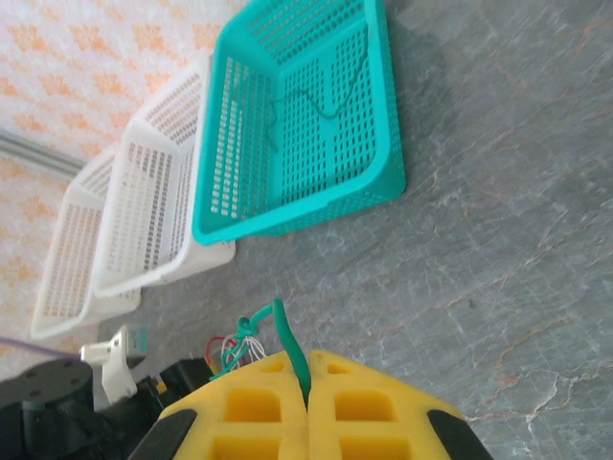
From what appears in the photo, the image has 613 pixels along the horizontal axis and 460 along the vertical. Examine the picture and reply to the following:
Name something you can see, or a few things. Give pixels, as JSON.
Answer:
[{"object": "green cable", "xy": [287, 331]}]

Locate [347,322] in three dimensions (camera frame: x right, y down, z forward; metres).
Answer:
(0.038, 0.100, 0.391)

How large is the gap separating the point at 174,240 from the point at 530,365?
56.2 centimetres

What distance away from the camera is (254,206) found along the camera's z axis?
498 millimetres

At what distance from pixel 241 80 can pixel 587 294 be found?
489 mm

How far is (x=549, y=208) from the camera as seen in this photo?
0.300m

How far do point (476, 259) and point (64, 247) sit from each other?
0.827 meters

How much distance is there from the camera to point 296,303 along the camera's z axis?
17.45 inches

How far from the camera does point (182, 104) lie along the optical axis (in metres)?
0.656

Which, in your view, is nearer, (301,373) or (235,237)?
(301,373)

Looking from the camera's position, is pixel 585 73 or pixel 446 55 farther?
pixel 446 55

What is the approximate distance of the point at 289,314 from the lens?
1.459ft

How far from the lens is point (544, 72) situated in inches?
13.14

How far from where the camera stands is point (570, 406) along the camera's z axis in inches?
10.08

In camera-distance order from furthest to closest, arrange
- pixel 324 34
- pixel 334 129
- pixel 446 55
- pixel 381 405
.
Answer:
pixel 324 34
pixel 334 129
pixel 446 55
pixel 381 405

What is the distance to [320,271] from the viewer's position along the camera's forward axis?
1.425 ft

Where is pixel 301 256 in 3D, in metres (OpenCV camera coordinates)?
(-0.011, 0.036, 0.460)

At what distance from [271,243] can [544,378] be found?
332mm
